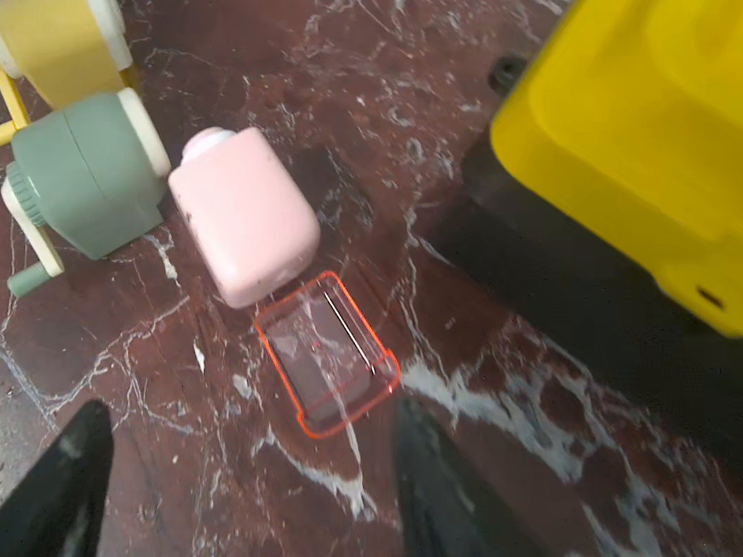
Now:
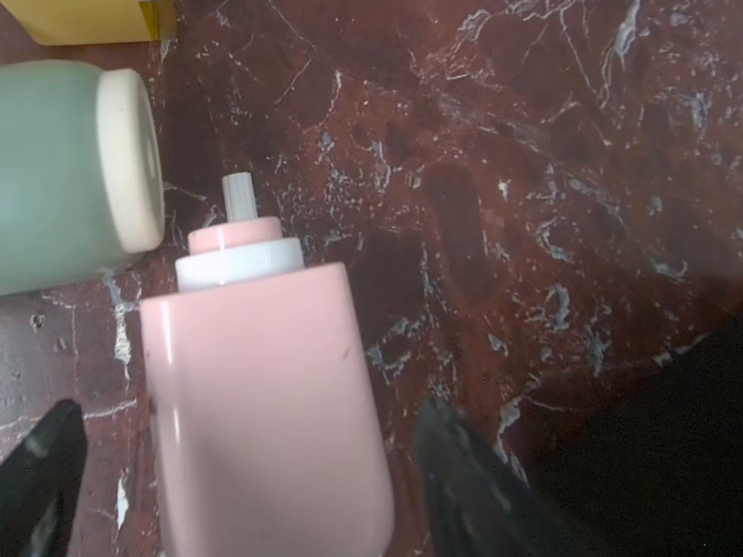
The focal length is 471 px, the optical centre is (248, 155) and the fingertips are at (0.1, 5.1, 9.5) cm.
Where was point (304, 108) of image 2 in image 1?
[231, 102]
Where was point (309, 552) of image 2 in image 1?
[279, 250]
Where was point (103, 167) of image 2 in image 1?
[136, 131]
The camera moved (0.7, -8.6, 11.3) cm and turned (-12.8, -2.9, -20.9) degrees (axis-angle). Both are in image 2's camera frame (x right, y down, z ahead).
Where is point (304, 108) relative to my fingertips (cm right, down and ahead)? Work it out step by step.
In image 1: (231, 102)
Lens distortion: small
Corrected for the turn = (231, 102) rotated by (12.8, 2.9, 20.9) degrees = (295, -5)
Parallax in y = -5 − 108 = -113 px
Pixels from centre = -5 − 155 = -160 px
Depth = (focal length × move down − pixels from centre × move ahead) / parallax = (471 × (-8.6) − (-160) × 11.3) / (-113) = (-4050.6 − (-1808)) / (-113) = -2242.6 / (-113) = 19.8 cm
Right of the camera ≈ 2.4 cm
Down from the camera ≈ -1.8 cm
From the fingertips = (right, down, depth) − fingertips = (2.4, -1.8, 19.8) − (0.1, 5.1, 9.5) = (2.3, -6.9, 10.3) cm
Between the fingers? no
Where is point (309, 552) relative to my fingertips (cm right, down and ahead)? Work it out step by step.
In image 1: (279, 250)
Lens distortion: small
Corrected for the turn = (279, 250) rotated by (12.8, 2.9, 20.9) degrees = (285, 155)
Parallax in y = 155 − 552 = -397 px
Pixels from centre = 155 − 155 = 0 px
Depth = (focal length × move down − pixels from centre × move ahead) / parallax = (471 × (-8.6) − 0 × 11.3) / (-397) = (-4050.6 − 0) / (-397) = -4050.6 / (-397) = 10.2 cm
Right of the camera ≈ 1.3 cm
Down from the camera ≈ 8.0 cm
From the fingertips = (right, down, depth) − fingertips = (1.3, 8.0, 10.2) − (0.1, 5.1, 9.5) = (1.2, 2.9, 0.7) cm
Between the fingers? no
